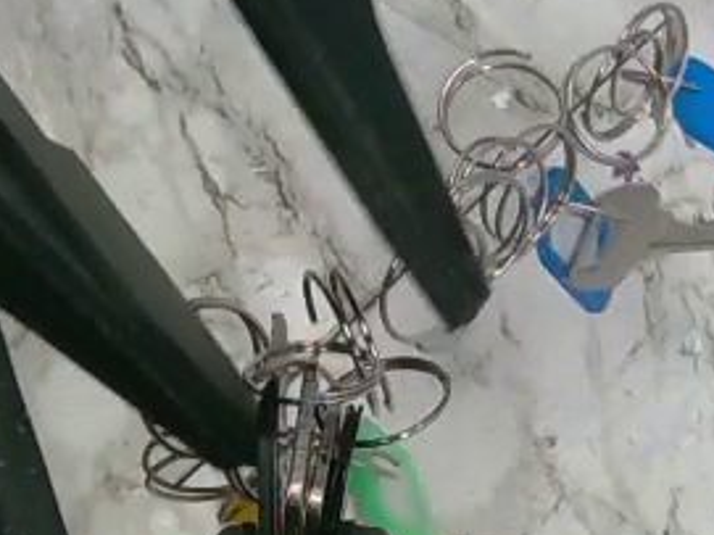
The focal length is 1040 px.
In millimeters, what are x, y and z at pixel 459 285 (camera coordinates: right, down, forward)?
(12, 2, 127)

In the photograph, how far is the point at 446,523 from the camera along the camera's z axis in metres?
0.334

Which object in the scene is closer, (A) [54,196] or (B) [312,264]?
(A) [54,196]

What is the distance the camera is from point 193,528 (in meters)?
0.333

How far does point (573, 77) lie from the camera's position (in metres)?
0.342

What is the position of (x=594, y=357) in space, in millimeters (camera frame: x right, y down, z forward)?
(78, 30, 338)

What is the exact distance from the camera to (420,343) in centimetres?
33.7

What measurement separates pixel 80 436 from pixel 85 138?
96 mm

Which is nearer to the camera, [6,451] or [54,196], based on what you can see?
[54,196]

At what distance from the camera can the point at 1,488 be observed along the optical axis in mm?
335

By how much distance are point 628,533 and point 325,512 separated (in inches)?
9.45

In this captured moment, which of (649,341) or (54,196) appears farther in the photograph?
(649,341)

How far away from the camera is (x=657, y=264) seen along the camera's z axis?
1.116 feet

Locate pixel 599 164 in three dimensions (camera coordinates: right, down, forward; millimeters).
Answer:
(78, -32, 341)

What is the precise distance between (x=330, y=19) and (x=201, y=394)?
0.045 metres

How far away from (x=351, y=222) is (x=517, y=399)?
0.079 meters

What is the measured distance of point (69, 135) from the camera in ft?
1.106

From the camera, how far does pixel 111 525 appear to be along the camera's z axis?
0.332 m

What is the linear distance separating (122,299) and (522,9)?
0.839 feet

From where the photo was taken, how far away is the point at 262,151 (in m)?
0.339
